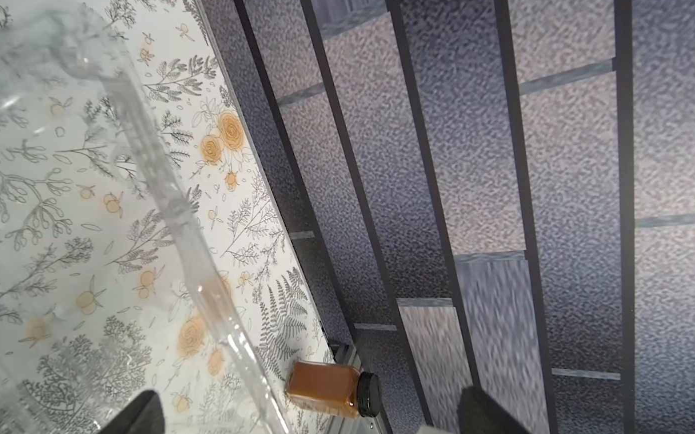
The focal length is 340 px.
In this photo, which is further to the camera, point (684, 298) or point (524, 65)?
point (684, 298)

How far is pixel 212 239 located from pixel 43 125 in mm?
163

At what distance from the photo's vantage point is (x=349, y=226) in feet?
1.59

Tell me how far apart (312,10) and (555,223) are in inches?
13.70

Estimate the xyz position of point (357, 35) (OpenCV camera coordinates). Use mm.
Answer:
(10, -186, 372)

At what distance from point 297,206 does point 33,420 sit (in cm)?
36.1

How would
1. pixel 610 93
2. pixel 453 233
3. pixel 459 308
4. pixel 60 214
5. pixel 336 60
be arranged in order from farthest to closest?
pixel 459 308, pixel 453 233, pixel 336 60, pixel 610 93, pixel 60 214

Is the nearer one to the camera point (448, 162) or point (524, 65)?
point (524, 65)

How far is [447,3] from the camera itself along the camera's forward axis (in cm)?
33.6

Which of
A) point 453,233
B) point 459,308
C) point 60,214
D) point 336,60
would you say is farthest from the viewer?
point 459,308

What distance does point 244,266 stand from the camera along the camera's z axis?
36.3 centimetres

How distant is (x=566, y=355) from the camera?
0.47 metres

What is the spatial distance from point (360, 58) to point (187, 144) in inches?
8.26

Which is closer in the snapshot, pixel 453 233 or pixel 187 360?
pixel 187 360

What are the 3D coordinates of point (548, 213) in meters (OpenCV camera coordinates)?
(0.214, -0.004, 0.396)

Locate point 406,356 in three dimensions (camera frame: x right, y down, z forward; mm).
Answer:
(92, 212, 569)

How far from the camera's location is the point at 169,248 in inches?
10.99

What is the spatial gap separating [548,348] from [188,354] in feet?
1.46

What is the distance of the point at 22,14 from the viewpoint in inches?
7.65

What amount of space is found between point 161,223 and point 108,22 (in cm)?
15.8

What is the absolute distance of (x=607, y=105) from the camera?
33.8cm

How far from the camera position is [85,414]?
0.21 m

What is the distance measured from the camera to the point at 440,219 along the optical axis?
0.44m
